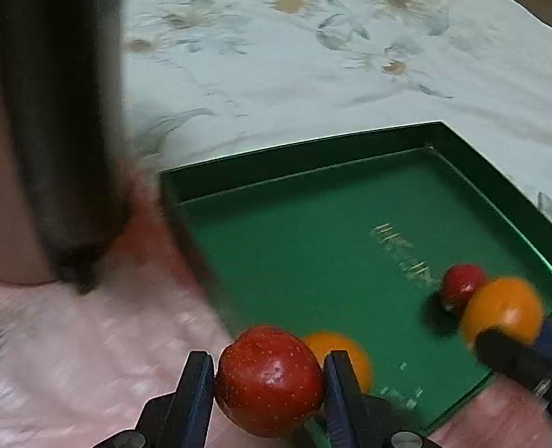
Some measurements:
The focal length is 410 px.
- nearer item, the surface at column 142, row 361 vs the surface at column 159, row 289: The surface at column 142, row 361
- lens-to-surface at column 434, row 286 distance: 27.8 cm
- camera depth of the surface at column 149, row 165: 31.0 cm
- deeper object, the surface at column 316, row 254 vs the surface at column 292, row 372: The surface at column 316, row 254
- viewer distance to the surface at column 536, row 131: 47.5 cm
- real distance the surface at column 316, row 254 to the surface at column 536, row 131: 41.3 cm
